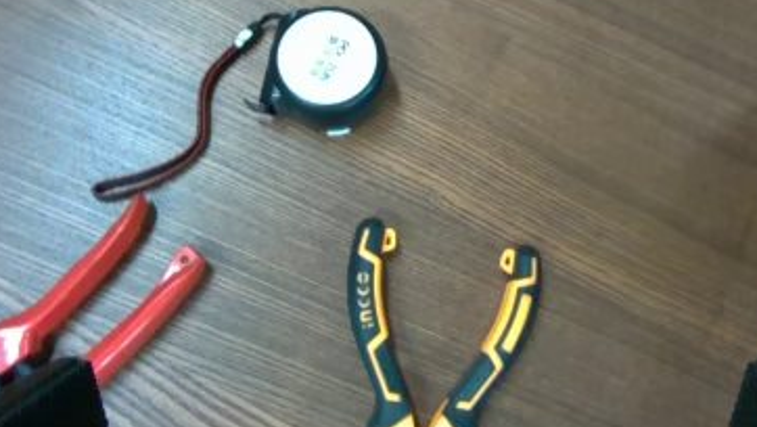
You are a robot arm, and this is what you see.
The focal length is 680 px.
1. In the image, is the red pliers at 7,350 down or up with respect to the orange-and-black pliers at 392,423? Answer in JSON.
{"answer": "up"}
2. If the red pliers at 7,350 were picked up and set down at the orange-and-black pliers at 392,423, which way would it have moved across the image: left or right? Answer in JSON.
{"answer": "right"}
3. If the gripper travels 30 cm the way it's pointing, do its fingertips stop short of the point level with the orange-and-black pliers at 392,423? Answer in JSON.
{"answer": false}
